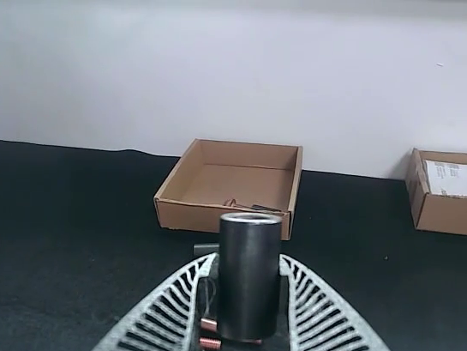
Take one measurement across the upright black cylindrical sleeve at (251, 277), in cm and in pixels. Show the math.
Actual size: about 1.9 cm
Opposite edges: (218, 276), (279, 278)
Apparent size = sqrt((279 - 218)^2 + (278 - 276)^2) = 61 px
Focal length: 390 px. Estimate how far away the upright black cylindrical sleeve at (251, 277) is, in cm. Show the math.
Distance = focal length * actual size / apparent size = 390 * 1.9 / 61 = 12.1 cm
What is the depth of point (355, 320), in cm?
9.8
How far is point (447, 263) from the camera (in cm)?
42.5
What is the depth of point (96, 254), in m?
0.440
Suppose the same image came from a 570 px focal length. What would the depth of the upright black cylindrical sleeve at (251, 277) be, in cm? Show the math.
Distance = focal length * actual size / apparent size = 570 * 1.9 / 61 = 17.8 cm
